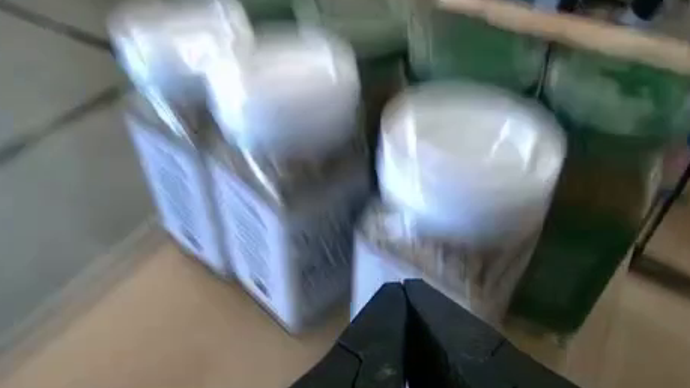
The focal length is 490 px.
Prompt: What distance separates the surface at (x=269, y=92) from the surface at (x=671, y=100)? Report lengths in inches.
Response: ~4.5 inches

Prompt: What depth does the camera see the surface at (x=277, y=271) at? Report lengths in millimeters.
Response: ~172 millimeters

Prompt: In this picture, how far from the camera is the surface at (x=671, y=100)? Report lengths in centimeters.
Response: ~14.0 centimeters

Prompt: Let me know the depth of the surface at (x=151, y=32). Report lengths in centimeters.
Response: ~16.3 centimeters

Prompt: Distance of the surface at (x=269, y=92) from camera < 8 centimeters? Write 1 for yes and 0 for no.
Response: 0

